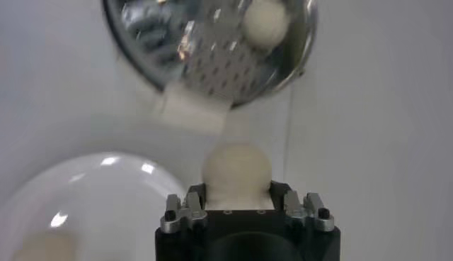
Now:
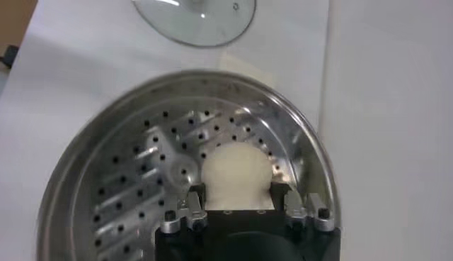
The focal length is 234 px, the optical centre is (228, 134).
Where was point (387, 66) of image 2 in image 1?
out of view
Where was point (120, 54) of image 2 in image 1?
out of view
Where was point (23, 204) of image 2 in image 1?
[44, 35]
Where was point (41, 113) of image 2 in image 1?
out of view
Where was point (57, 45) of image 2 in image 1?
out of view
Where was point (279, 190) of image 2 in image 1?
on the gripper
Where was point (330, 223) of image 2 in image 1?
on the gripper
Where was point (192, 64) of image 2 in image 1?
out of view
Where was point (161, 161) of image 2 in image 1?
out of view
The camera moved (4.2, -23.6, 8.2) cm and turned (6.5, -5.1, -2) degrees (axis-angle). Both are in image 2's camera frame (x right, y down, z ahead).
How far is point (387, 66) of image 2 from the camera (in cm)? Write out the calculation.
In image 1: out of view, so can't triangulate
Depth by eye ~ 44.1 cm
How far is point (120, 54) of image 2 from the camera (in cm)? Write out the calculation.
In image 1: out of view, so can't triangulate
Depth by eye ~ 42.9 cm
